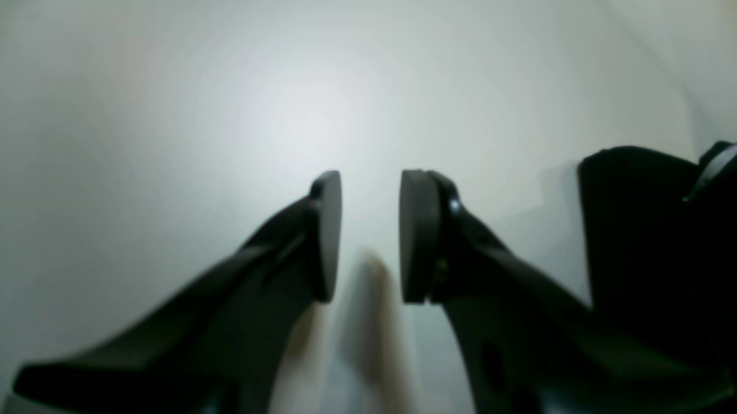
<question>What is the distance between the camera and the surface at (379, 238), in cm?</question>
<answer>15.7</answer>
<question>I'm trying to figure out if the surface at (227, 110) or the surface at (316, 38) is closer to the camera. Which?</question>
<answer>surface at (227, 110)</answer>
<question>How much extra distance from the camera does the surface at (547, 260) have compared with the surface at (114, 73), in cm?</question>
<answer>3.1</answer>
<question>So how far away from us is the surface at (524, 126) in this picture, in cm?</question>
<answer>20.3</answer>
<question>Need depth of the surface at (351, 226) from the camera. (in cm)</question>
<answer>15.6</answer>
